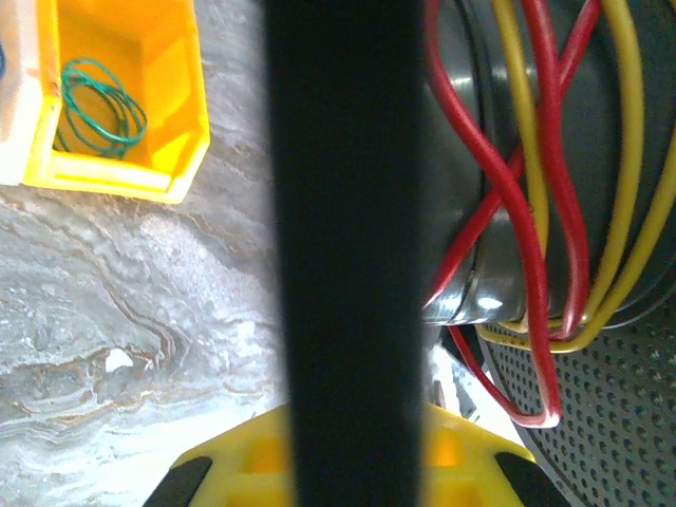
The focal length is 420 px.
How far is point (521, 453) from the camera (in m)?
0.063
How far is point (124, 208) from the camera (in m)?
0.364
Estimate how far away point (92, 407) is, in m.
0.315
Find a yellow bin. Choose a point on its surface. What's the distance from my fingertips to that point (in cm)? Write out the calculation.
Where the fingertips would meet: at (349, 410), depth ~ 9.3 cm
Yellow bin: at (158, 106), depth ~ 38.3 cm
Forward = object depth - fingertip depth = 38.3 - 9.3 = 29.0 cm
Right of the fingertips ~ -17.3 cm
Down from the fingertips ~ -17.3 cm
Total distance = sqrt(forward**2 + right**2 + down**2) = sqrt(29.0**2 + (-17.3)**2 + (-17.3)**2) = 37.9 cm
